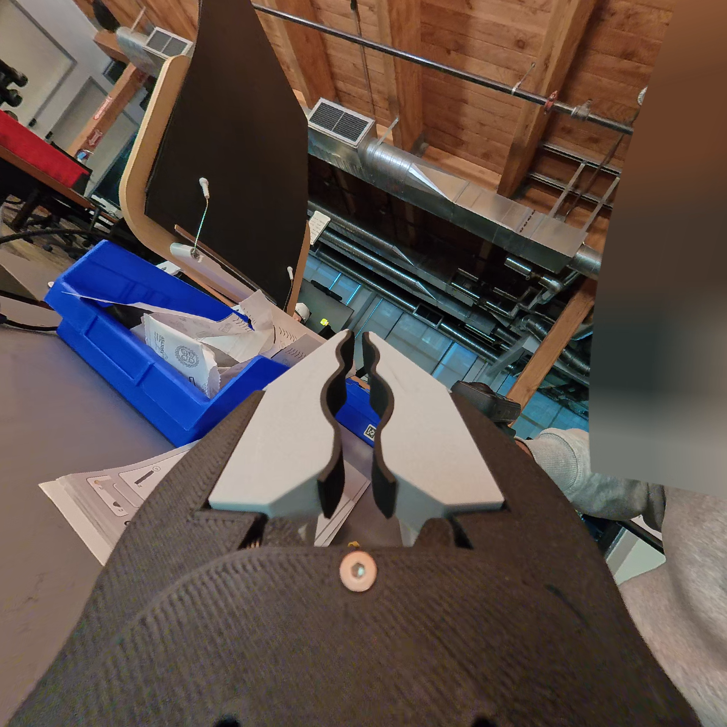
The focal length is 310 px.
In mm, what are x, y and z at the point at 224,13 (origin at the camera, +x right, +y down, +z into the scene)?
(-184, -464, 404)

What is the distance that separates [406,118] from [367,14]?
0.823 meters

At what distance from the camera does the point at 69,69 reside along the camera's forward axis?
4.792 meters

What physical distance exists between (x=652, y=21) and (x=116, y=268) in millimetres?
3060

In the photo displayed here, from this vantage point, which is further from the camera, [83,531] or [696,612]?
[696,612]

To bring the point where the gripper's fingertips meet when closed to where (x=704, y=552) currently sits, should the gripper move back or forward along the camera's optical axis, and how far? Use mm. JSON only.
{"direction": "forward", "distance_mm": 91}

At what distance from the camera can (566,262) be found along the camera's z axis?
103.17 inches

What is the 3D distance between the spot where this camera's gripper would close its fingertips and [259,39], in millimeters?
630

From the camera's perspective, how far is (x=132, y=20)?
4168 millimetres

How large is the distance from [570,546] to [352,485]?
386 millimetres

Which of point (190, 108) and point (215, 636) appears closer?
point (215, 636)

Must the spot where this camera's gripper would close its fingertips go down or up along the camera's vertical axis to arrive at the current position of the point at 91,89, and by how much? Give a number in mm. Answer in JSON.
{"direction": "up", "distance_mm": 4469}

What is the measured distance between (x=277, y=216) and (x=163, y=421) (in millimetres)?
407

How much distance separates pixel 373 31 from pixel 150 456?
400.8 centimetres

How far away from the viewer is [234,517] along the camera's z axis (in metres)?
0.062

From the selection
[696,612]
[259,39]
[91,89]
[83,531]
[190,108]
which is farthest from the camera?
[91,89]

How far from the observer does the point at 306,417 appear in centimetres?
8.6

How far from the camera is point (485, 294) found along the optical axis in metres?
4.918

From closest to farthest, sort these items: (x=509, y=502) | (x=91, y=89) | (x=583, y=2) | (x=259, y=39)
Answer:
(x=509, y=502) → (x=259, y=39) → (x=583, y=2) → (x=91, y=89)

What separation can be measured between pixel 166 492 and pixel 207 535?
0.051 ft

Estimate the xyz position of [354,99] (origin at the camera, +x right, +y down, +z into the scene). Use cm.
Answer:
(-10.0, -308.1, 356.3)

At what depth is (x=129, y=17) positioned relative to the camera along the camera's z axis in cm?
417.6

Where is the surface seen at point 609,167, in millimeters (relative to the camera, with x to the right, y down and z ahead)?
(2081, -1661, 2581)

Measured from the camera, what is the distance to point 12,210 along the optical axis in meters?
3.234

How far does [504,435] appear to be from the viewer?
0.265ft

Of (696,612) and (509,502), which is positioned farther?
(696,612)

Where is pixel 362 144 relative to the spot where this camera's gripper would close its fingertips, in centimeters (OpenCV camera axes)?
(-0.9, -213.2, 283.1)
